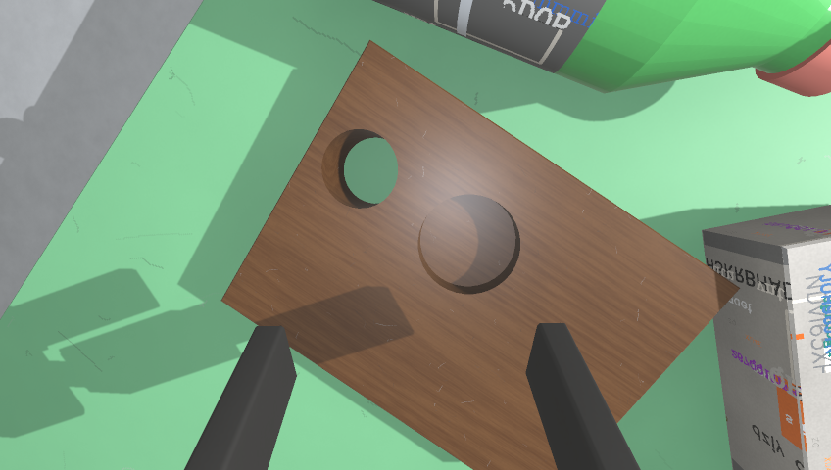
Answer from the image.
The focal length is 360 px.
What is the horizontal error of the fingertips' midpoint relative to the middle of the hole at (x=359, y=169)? 0.05 m
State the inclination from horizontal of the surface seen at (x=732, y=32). 56 degrees
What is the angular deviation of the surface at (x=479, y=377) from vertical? 90 degrees
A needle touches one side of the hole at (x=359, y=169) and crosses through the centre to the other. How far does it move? 0.03 m
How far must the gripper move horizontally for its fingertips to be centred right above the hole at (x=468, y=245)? 0.03 m
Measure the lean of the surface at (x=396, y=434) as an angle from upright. 90 degrees
